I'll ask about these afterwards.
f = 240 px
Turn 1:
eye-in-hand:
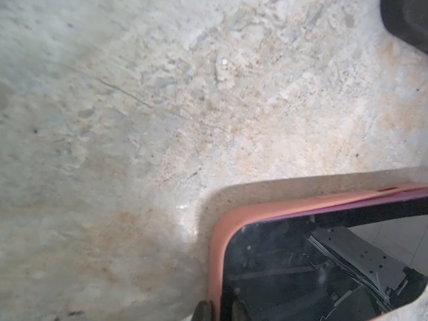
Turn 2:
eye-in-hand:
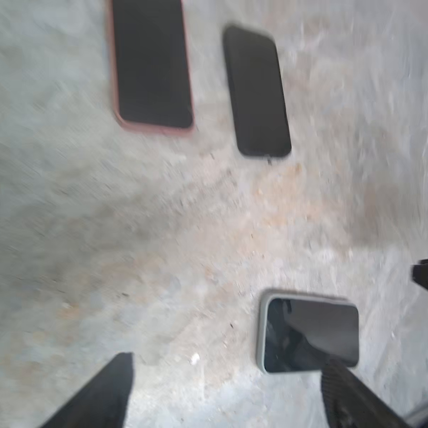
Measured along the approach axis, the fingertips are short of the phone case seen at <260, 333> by 11 centimetres.
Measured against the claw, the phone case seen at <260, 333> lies right.
